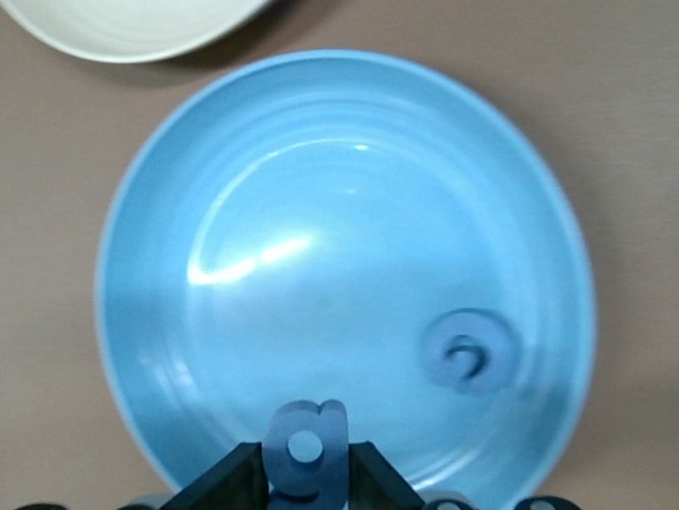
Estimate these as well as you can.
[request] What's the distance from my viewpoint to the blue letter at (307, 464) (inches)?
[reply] 5.6
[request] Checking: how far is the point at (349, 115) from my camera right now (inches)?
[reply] 8.4
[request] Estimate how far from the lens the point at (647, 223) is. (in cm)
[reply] 19.5
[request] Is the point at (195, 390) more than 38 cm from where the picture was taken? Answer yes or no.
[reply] no
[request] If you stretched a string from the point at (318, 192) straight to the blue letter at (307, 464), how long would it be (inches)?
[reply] 4.6
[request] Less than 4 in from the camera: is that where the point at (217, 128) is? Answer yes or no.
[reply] no
